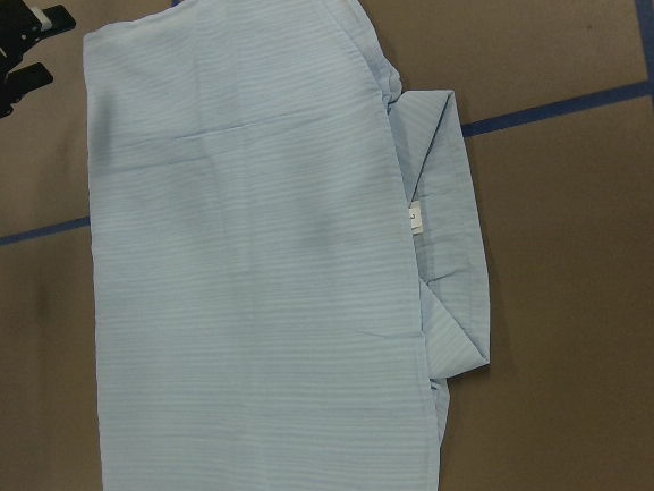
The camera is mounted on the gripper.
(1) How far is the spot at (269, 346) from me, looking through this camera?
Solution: 444 mm
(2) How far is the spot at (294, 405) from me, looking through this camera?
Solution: 428 mm
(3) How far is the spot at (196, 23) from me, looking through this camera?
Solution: 523 mm
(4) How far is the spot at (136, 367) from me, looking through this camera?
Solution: 507 mm
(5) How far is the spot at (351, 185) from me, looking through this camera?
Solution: 423 mm
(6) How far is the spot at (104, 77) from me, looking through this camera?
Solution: 576 mm
